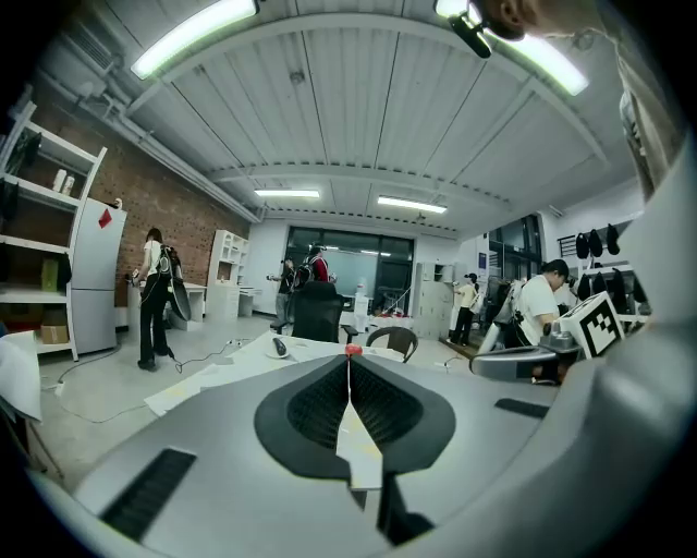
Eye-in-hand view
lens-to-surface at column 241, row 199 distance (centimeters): 353
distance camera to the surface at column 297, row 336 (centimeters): 146
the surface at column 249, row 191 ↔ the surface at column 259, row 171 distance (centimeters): 108
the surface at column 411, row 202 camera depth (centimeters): 239
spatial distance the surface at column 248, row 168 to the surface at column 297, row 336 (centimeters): 285
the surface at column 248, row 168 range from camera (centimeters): 231
